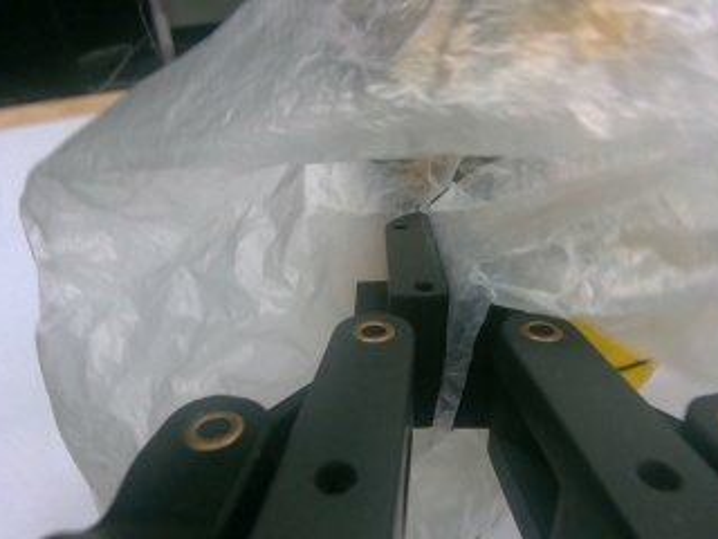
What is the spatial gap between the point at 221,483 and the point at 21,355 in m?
0.235

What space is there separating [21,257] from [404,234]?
0.866 feet

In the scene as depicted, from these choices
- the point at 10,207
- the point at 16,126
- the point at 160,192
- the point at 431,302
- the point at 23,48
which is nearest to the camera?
the point at 431,302

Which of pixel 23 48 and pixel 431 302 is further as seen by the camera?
pixel 23 48

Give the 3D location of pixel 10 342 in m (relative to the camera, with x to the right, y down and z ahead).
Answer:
(-0.166, 0.035, 0.244)

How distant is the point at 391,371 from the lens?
6.7 centimetres

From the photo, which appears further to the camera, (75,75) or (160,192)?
(75,75)

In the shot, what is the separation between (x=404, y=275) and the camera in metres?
0.090

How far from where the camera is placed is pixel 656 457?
0.050m

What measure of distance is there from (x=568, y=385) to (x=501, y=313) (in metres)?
0.022

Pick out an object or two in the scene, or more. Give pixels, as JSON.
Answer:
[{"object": "film", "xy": [259, 257]}]

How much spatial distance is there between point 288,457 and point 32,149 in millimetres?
386

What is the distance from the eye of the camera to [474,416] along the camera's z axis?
0.277ft

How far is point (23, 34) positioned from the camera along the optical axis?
1.421m

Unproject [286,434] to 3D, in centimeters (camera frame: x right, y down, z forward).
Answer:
(-1.0, 2.2, 6.6)

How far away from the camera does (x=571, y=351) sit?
7.0 centimetres

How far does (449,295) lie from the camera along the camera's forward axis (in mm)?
87

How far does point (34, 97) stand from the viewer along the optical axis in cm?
160.3
